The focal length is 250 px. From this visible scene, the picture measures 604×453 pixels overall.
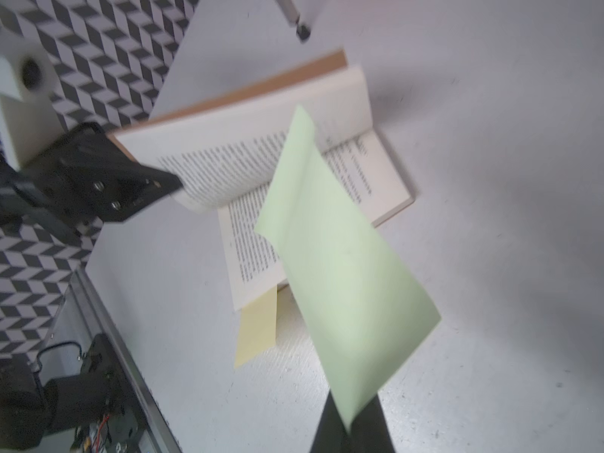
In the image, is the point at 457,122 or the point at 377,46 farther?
the point at 377,46

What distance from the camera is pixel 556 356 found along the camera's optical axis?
134 mm

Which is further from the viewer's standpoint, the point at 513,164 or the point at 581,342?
the point at 513,164

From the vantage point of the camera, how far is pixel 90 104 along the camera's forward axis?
0.523 m

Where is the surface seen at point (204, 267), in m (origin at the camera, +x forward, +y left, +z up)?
(0.346, 0.127, -0.051)

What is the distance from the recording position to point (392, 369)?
0.244 ft

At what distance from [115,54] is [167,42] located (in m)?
0.100

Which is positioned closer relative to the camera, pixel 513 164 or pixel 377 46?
pixel 513 164

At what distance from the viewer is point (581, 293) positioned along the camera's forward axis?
0.440 feet

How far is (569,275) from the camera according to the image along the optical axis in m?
0.139

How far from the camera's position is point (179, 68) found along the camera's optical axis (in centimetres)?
50.9

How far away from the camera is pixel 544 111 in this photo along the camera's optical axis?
163 mm

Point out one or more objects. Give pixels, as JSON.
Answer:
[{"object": "pale green sticky note", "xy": [339, 266]}]

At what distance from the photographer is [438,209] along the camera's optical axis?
0.188 metres

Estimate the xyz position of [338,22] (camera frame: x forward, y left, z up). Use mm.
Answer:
(287, -42, 214)

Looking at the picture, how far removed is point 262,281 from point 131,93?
52.4cm

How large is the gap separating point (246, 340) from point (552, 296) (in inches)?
9.28

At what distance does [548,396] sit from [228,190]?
0.891ft
